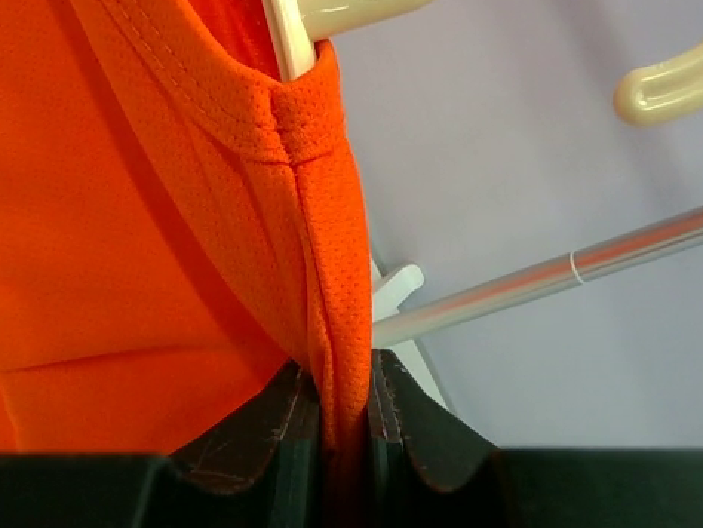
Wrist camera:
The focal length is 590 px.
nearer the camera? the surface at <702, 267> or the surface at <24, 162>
the surface at <24, 162>

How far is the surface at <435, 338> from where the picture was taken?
roughly 27.7 inches

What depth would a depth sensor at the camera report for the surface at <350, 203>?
roughly 4.1 inches

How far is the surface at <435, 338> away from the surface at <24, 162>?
roughly 23.5 inches

